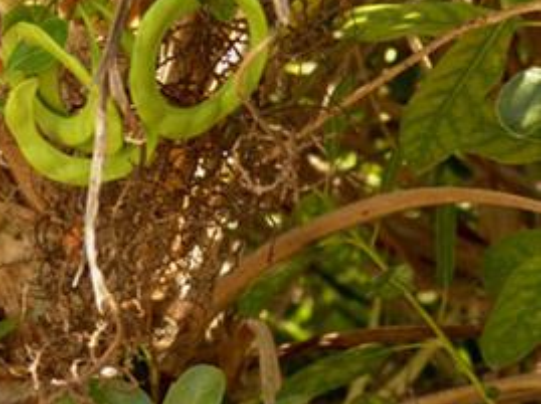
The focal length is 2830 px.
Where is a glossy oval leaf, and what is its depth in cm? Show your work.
Pixel: (453, 95)
Endpoints: (409, 161), (503, 23)
Span in pixels = sqrt((503 - 409)^2 + (161 - 23)^2) = 167 px
Physical span ≈ 7.8 cm
Depth = focal length * physical span / span in pixels = 2830 * 7.8 / 167 = 132.2 cm
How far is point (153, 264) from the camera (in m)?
1.250
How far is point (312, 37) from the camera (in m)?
1.256
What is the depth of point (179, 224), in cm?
125.0
